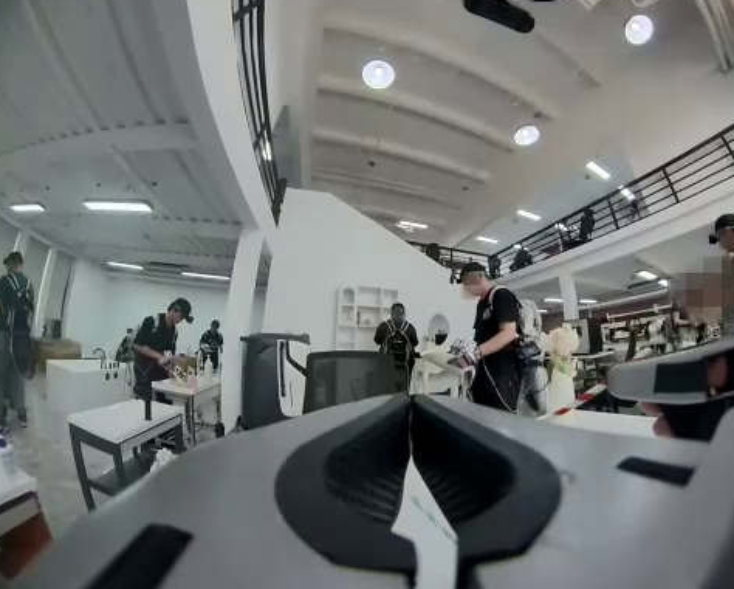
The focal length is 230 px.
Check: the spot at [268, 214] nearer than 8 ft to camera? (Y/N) N
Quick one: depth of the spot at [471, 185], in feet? Around 23.8 ft
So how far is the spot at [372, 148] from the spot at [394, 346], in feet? Around 18.9 ft
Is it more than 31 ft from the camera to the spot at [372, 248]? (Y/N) N
